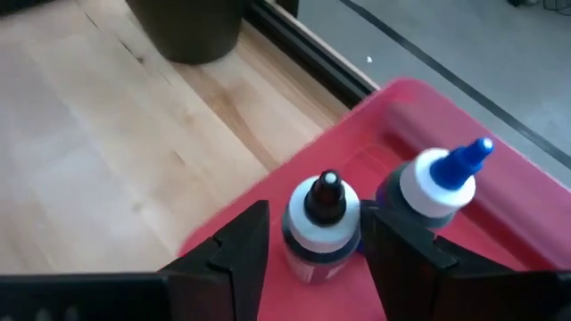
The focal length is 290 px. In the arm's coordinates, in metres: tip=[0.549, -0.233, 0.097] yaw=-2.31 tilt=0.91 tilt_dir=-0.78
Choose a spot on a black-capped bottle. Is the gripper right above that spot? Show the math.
Black-capped bottle: at (324, 209)
Spot straight below the gripper: (318, 210)
Error right in the picture ≈ 0.001 m
Error up in the picture ≈ -0.003 m
Picture right, in the arm's axes = (cos(yaw), sin(yaw)) = (cos(-2.31), sin(-2.31)) = (-0.674, -0.739)
Picture up, in the arm's axes = (-sin(yaw), cos(yaw)) = (0.739, -0.674)
Move = error right · picture right + error up · picture up = 0.001 · (-0.674, -0.739) + (-0.003) · (0.739, -0.674) = (-0.003, 0.001) m
Goal = tip + move = (0.549, -0.233) + (-0.003, 0.001) = (0.546, -0.232) m
Length of the move = √((-0.003)² + 0.001²) = 0.003 m
Lined up (within 0.02 m)? 0.003 < 0.02, so yes
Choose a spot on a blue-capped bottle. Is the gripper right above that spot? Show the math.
Blue-capped bottle: at (442, 177)
Spot straight below the gripper: (318, 210)
Error right in the picture ≈ 0.049 m
Error up in the picture ≈ 0.013 m
Picture right, in the arm's axes = (cos(yaw), sin(yaw)) = (cos(-2.31), sin(-2.31)) = (-0.674, -0.739)
Picture up, in the arm's axes = (-sin(yaw), cos(yaw)) = (0.739, -0.674)
Move = error right · picture right + error up · picture up = 0.049 · (-0.674, -0.739) + 0.013 · (0.739, -0.674) = (-0.023, -0.045) m
Goal = tip + move = (0.549, -0.233) + (-0.023, -0.045) = (0.526, -0.278) m
Length of the move = √((-0.023)² + (-0.045)²) = 0.051 m
Lined up (within 0.02 m)? 0.051 ≥ 0.02, so no
